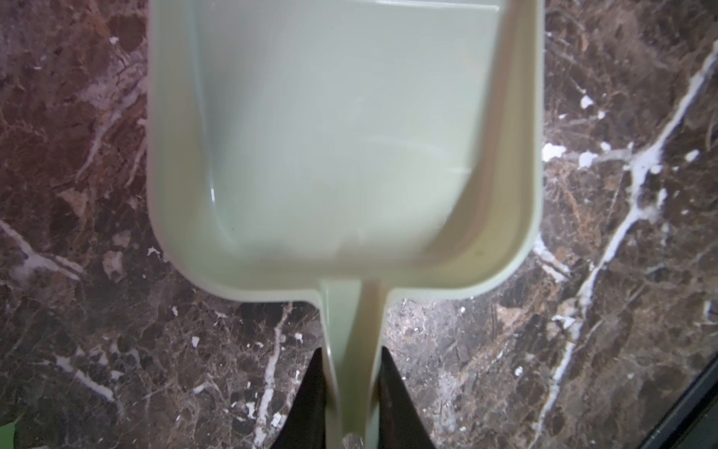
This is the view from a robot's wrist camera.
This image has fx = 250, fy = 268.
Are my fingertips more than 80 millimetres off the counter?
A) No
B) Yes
A) No
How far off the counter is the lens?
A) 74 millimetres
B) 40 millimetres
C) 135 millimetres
C) 135 millimetres
